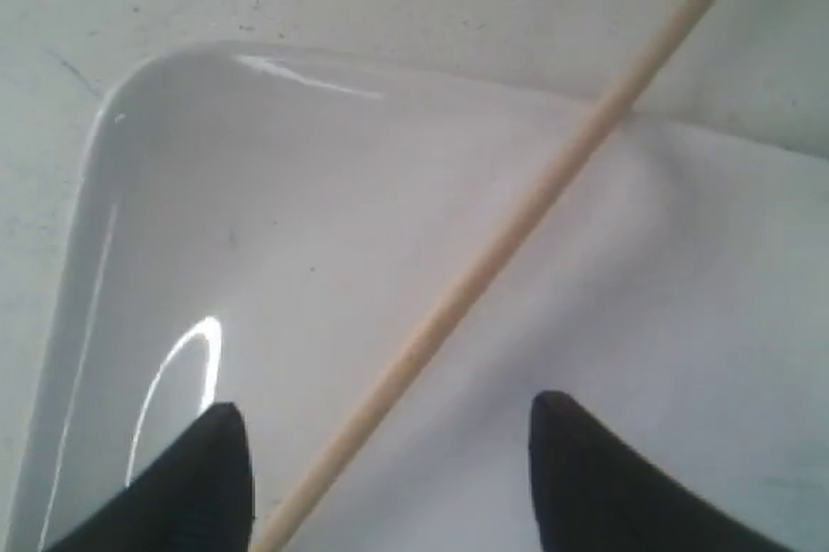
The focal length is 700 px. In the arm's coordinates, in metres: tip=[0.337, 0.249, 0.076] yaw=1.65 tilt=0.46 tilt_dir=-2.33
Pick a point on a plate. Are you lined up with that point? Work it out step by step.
Plate: at (349, 213)
Going straight down, the gripper lands at: (459, 430)
Gap right in the picture ≈ -0.033 m
Gap up in the picture ≈ 0.060 m
Picture right, in the arm's axes = (cos(yaw), sin(yaw)) = (cos(1.65), sin(1.65)) = (-0.079, 0.997)
Picture up, in the arm's axes = (-sin(yaw), cos(yaw)) = (-0.997, -0.079)
Move = gap right × picture right + gap up × picture up = -0.033 × (-0.079, 0.997) + 0.060 × (-0.997, -0.079) = (-0.057, -0.038) m
New position = tip + move = (0.337, 0.249) + (-0.057, -0.038) = (0.280, 0.211) m
Length of the move = √((-0.057)² + (-0.038)²) = 0.069 m
Lined up (within 0.02 m)? 0.069 ≥ 0.02, so no
